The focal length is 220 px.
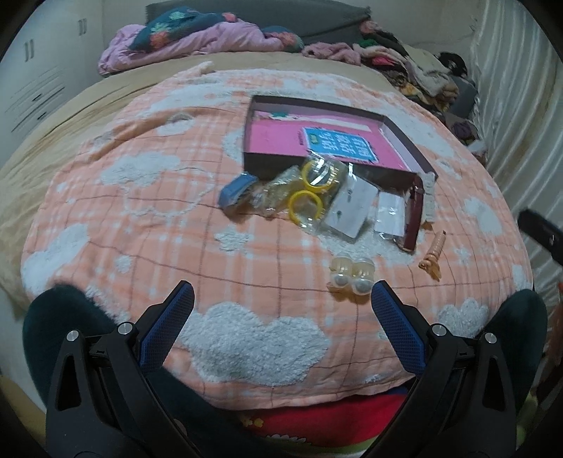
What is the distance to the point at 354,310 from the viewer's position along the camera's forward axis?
0.615 feet

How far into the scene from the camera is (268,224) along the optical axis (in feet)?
0.770

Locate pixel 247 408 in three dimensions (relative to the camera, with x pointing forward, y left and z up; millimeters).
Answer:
(171, 36, -201)

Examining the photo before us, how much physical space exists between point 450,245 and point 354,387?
0.235 metres

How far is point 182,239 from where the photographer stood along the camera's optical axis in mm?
210

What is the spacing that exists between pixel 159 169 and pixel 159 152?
0.194 ft

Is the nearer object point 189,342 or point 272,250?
point 189,342

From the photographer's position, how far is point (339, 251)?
0.225 m

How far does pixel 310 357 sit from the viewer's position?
0.175 m

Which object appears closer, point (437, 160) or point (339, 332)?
point (339, 332)

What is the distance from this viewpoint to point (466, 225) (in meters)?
0.271

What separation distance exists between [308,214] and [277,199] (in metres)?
0.038

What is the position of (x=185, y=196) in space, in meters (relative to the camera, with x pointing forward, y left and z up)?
(0.239, 0.114, 0.033)

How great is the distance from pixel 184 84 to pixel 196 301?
25.51 inches

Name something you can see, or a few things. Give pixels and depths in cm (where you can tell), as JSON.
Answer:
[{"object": "orange spiral hair clip", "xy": [434, 254], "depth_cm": 22.1}, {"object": "dark open box", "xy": [405, 141], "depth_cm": 35.8}, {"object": "maroon watch", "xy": [413, 218], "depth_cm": 23.3}, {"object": "clear case", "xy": [350, 275]}]

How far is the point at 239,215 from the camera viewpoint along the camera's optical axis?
23.6 centimetres

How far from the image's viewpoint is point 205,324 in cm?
17.1

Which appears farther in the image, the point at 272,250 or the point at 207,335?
the point at 272,250
